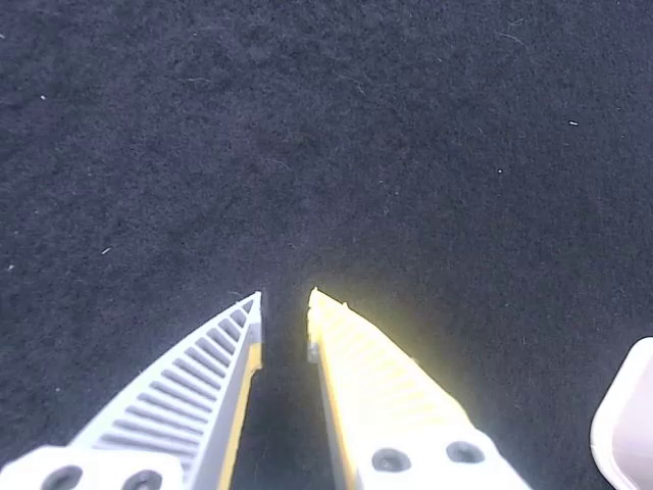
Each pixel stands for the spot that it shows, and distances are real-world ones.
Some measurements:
The spot at [360, 190] lies at a distance from the spot at [595, 240] of about 12 cm.
The distance between the lens and the spot at [22, 49] is 15 cm.
The estimated depth of the spot at [595, 240] from the camera is 22 cm.
Of the spot at [492, 389] and the spot at [241, 467], the lower depth value goes to the spot at [241, 467].
Seen from the camera, of the spot at [350, 54] and the spot at [162, 473] the further one is the spot at [350, 54].
From the lens, the spot at [360, 190] is about 18 cm away.
Between the spot at [492, 389] and the spot at [22, 49], the distance is 21 cm.
Measured in 3D, the distance from the spot at [162, 473] to the spot at [350, 54] is 17 cm.
